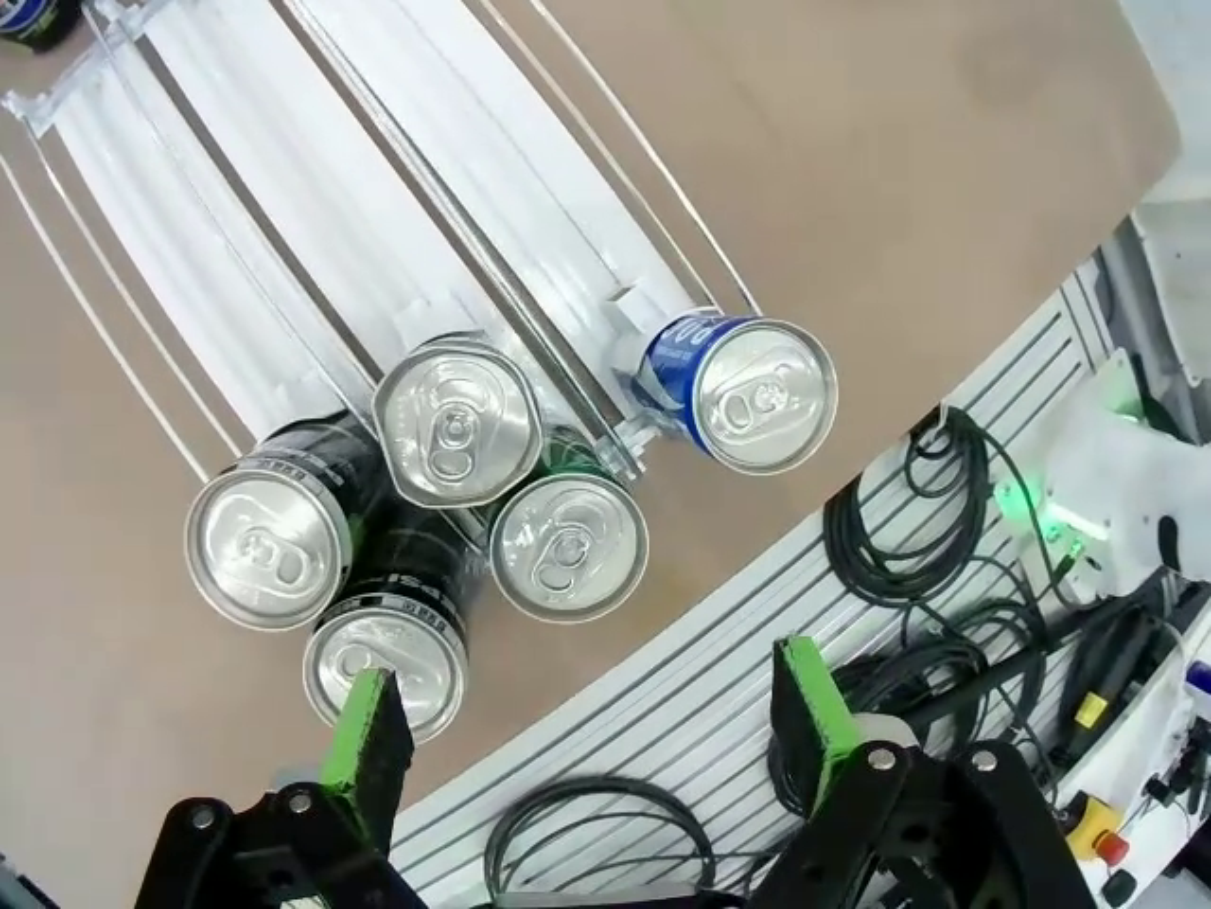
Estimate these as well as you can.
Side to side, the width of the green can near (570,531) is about 4.9 cm.
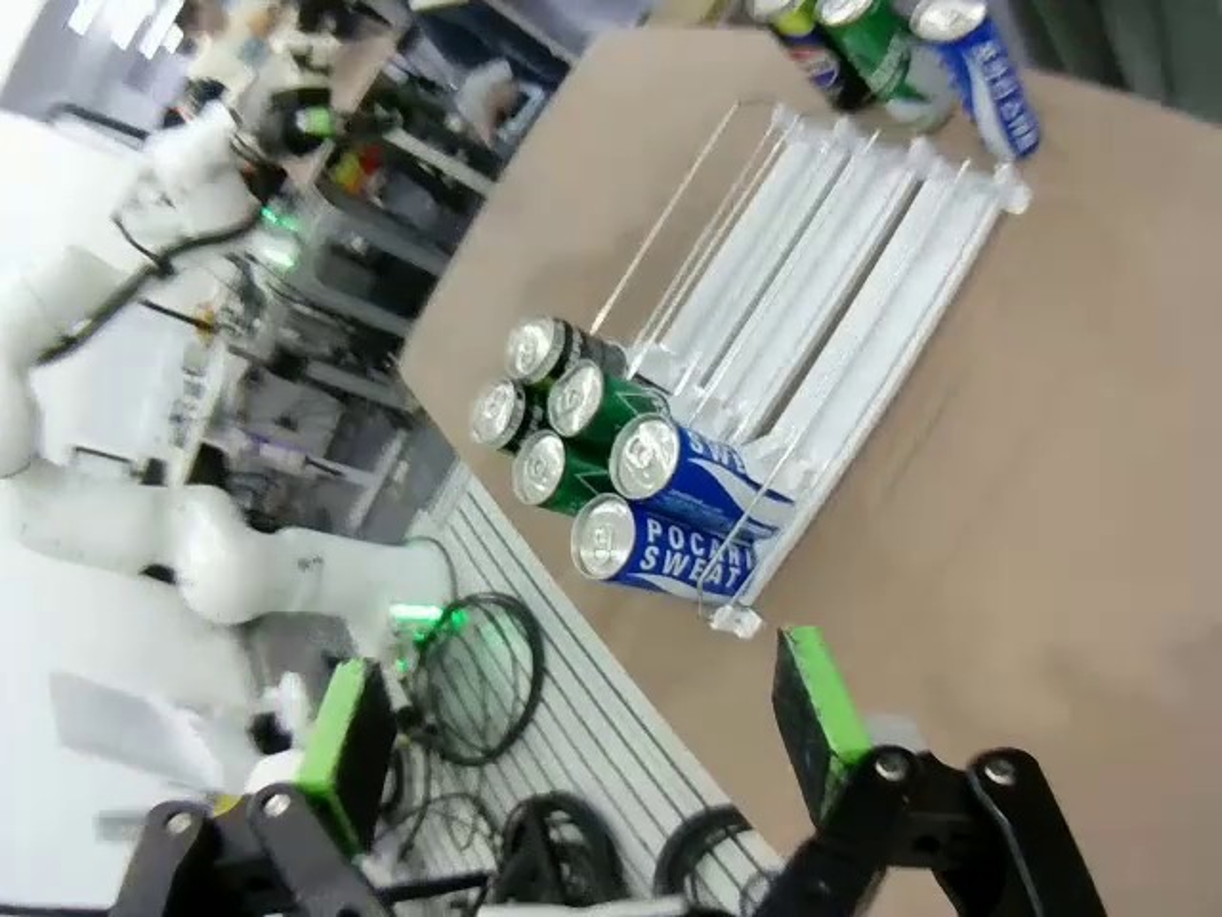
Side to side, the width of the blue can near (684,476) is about 5.0 cm.
